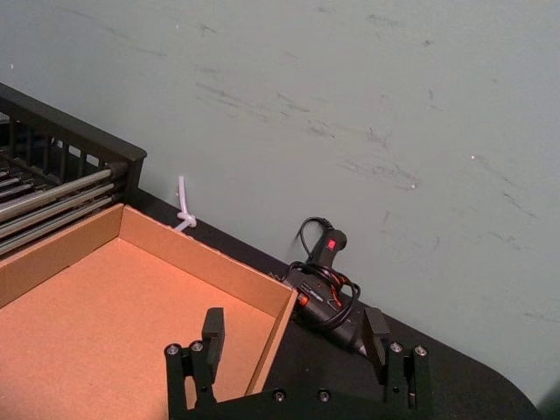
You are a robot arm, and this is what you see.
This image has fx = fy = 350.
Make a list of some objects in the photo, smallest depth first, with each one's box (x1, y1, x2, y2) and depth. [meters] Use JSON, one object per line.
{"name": "cardboard box", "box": [0, 205, 296, 420], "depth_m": 0.273}
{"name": "black rack with metal rods", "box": [0, 83, 146, 258], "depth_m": 0.394}
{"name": "white plastic zip tie", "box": [174, 175, 197, 231], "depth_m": 0.421}

